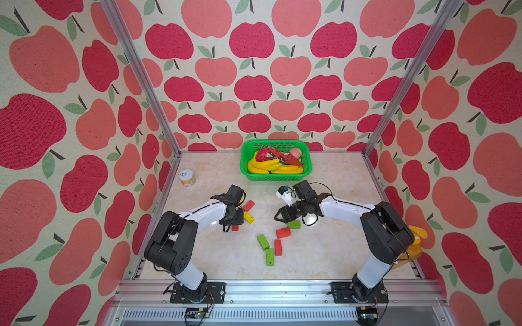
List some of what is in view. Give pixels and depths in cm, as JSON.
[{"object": "yellow banana bunch", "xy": [275, 166], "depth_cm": 104.9}, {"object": "green plastic basket", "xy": [248, 147], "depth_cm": 115.3}, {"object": "red block", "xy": [278, 243], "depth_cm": 86.3}, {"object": "red snack packet", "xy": [264, 154], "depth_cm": 110.4}, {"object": "aluminium front rail", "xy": [431, 307], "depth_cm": 72.9}, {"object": "pink peach toy", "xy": [297, 152], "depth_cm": 113.5}]
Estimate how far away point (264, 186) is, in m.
1.076
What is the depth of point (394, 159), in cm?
102.1
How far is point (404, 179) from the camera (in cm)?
95.1
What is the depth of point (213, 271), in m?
0.813
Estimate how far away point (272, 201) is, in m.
1.006
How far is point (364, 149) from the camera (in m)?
1.256
